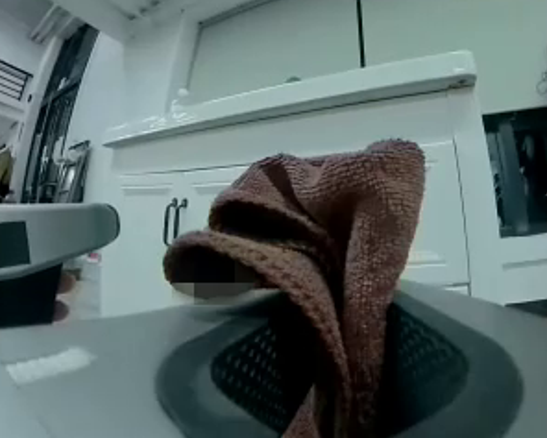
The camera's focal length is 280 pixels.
- Which is closer to where the photo was taken from, the spot at column 191, row 69 or the spot at column 281, row 61?
= spot at column 281, row 61
- Of the two, the spot at column 536, row 143 and the spot at column 139, row 219, which is closest to the camera?
= spot at column 139, row 219
- What's the distance from my viewpoint to the spot at column 130, row 87, in mm? Just the number.
= 2872
- closer to camera: the spot at column 475, row 159 or the spot at column 187, row 161?
= spot at column 475, row 159
- How far off is the spot at column 475, row 159 from the spot at column 187, row 161, in mm? Just the number.
= 604
- how far is the spot at column 130, row 87 from the spot at column 536, row 143 in real life
Measure in mm. Just the number.
= 3772
